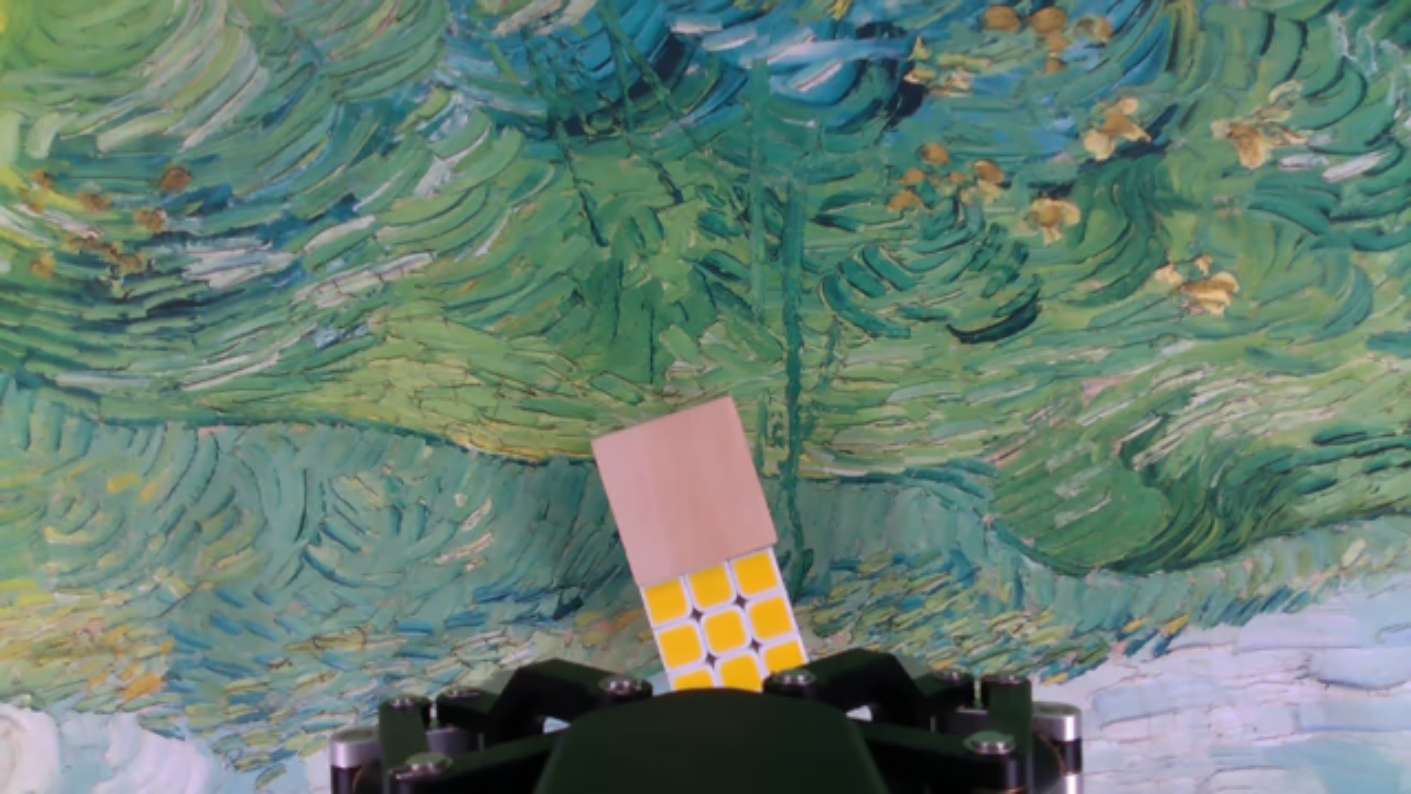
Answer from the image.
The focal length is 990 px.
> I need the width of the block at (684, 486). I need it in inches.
Approximately 2.3 inches
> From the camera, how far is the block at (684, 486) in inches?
Approximately 15.4 inches
